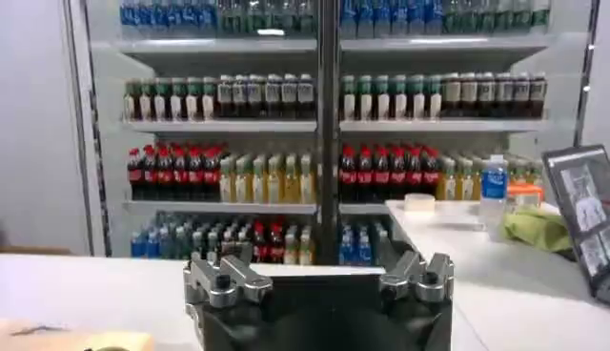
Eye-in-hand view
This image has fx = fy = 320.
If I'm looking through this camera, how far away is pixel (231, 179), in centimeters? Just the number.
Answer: 139.9
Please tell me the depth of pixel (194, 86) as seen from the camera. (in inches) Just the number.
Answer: 54.8
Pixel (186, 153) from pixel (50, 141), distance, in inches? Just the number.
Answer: 51.5
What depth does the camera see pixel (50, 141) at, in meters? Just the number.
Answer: 2.051
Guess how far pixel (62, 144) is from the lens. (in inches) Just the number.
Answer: 80.7
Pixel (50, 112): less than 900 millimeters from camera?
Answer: no
